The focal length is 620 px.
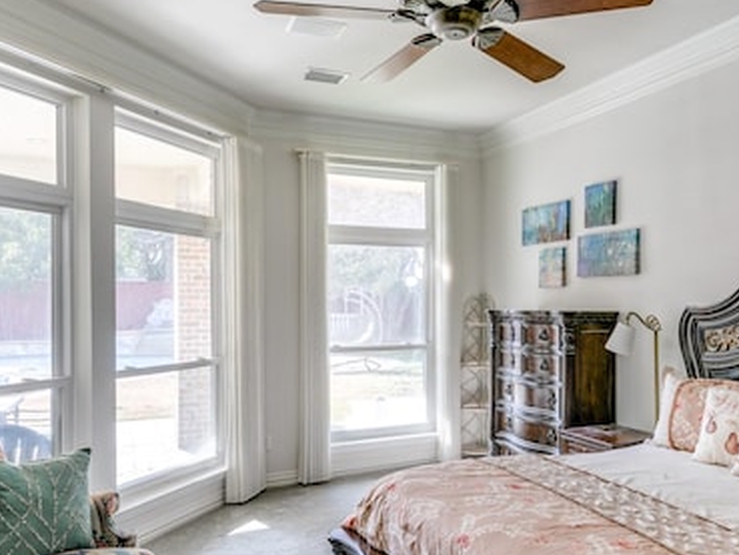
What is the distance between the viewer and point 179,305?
14.9ft

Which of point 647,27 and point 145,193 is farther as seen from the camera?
point 145,193

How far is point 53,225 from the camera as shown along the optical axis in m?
3.69

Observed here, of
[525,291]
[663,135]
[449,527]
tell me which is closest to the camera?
[449,527]

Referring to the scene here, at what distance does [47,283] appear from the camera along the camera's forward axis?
3.64 metres

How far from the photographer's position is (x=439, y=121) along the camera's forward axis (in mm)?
5244

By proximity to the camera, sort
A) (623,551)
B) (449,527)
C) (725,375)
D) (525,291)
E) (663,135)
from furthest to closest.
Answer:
(525,291) > (663,135) > (725,375) > (449,527) > (623,551)

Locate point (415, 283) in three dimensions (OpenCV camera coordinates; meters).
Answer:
(0.44, 0.06, 5.64)

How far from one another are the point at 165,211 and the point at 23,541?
2.40m

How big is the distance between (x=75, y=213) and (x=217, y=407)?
5.87ft

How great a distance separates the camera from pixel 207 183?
4.87 metres

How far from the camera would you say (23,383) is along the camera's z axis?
3.46m

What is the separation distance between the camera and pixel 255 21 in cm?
350

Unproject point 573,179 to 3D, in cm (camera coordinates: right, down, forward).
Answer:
(154, -73, 453)

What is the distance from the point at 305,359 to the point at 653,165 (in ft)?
9.92

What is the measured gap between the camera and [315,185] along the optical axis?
17.1 ft

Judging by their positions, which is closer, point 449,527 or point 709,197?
point 449,527

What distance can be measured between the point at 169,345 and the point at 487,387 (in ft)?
8.84

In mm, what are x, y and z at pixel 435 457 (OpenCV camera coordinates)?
(622, 1661, 5619)

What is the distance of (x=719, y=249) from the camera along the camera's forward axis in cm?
335

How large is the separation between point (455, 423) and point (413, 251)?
1598 millimetres

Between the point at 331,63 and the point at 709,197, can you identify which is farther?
the point at 331,63

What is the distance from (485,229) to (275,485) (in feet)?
9.40
